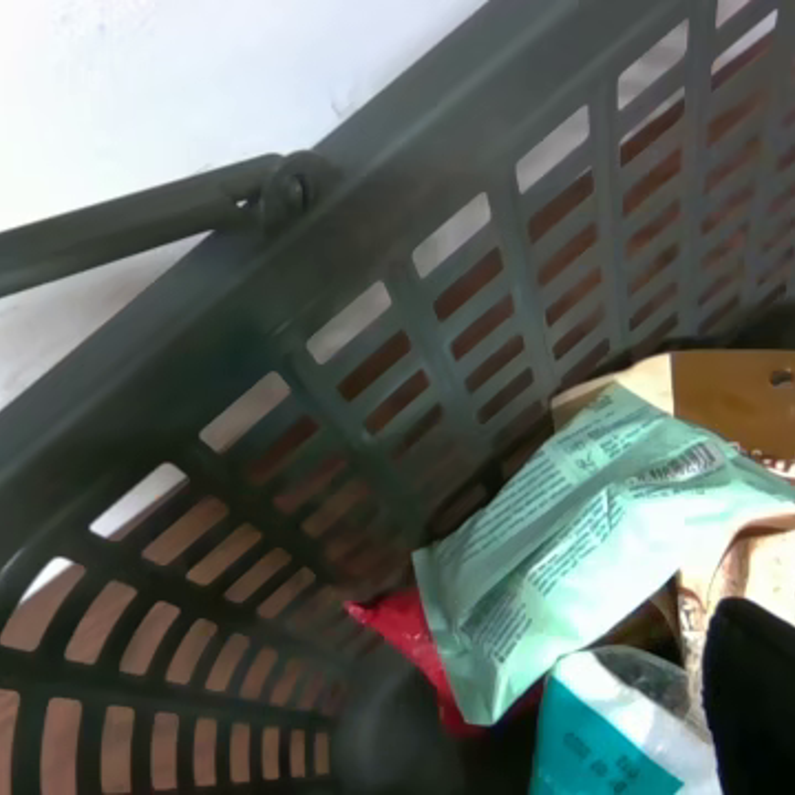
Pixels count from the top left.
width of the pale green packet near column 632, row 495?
5.7 centimeters
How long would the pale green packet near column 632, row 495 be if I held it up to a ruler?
11.6 centimeters
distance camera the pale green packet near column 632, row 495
23.4 centimeters
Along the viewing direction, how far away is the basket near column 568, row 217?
20.9 centimeters
